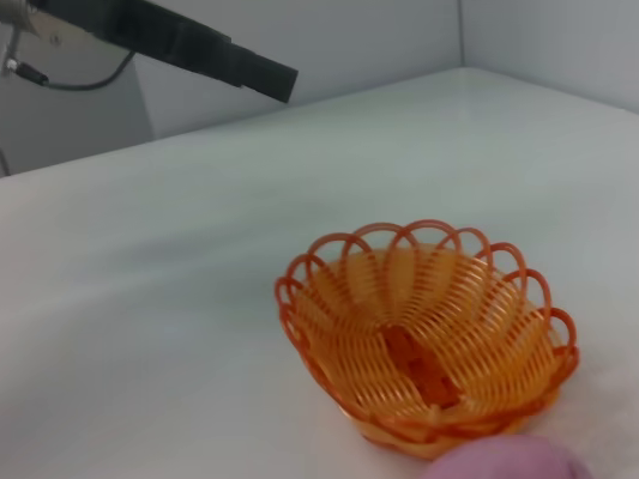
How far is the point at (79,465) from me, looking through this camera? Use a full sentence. Relative to the camera, the point at (79,465) sits at a depth of 0.340 meters.
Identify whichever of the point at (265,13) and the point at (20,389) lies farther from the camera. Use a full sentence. Between the point at (265,13) and the point at (20,389), the greater distance from the camera belongs to the point at (265,13).
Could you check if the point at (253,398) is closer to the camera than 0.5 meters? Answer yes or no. Yes
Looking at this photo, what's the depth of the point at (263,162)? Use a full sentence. Seen from the camera, the point at (263,162) lies at a depth of 0.686 meters.
